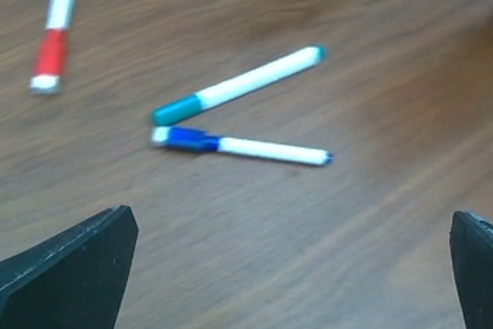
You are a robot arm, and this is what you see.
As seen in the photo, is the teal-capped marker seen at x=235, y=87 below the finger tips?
No.
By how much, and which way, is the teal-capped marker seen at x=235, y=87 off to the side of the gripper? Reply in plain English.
Looks like 0.045 m left.
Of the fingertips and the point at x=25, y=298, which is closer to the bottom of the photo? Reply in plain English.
The point at x=25, y=298 is nearer the bottom of the photo than the fingertips.
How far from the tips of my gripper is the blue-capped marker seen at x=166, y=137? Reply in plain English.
0.198 m, roughly.
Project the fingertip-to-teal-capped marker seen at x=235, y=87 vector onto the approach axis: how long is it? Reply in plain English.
0.175 m from the fingertips.
